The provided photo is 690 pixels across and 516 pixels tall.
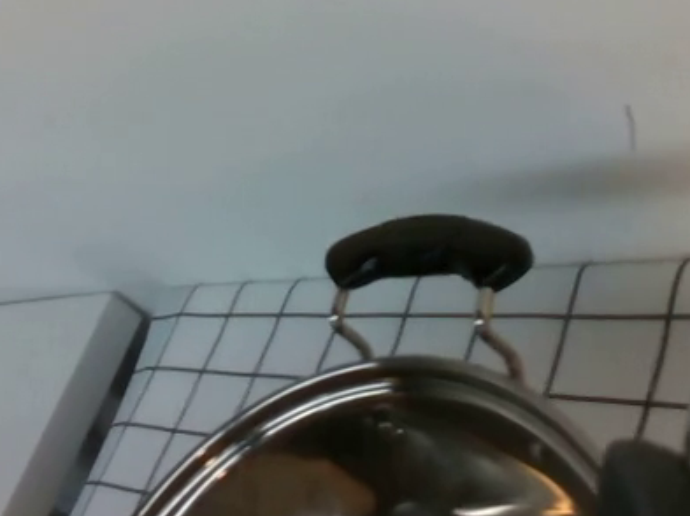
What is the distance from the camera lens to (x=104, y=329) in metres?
0.820

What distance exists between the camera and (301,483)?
428 millimetres

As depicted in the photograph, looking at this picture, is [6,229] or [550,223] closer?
[550,223]

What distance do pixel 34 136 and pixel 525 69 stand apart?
0.316 metres

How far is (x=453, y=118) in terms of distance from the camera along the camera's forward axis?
481mm

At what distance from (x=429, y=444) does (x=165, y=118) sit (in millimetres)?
243

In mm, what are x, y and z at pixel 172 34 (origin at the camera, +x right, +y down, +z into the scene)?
(-80, -105, 492)

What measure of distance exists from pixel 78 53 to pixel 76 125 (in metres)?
0.073

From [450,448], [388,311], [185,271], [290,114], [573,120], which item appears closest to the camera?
[450,448]

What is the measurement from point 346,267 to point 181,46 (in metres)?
0.170

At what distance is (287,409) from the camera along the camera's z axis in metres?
0.406

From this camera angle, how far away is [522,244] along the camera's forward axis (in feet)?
1.144

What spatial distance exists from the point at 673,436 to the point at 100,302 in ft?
1.628

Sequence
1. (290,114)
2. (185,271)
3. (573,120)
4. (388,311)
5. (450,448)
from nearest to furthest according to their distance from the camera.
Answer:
1. (450,448)
2. (573,120)
3. (290,114)
4. (388,311)
5. (185,271)

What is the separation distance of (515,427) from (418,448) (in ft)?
0.231

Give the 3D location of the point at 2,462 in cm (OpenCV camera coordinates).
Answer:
(-25.4, 15.2, 78.0)

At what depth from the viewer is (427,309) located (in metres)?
0.594

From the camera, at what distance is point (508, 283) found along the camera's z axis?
352 millimetres

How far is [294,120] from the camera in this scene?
1.715ft

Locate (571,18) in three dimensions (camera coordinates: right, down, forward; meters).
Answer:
(0.085, -0.090, 0.407)

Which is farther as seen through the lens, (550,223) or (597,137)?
(550,223)

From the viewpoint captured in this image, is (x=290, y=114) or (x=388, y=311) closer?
(x=290, y=114)

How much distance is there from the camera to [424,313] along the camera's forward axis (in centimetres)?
59.4
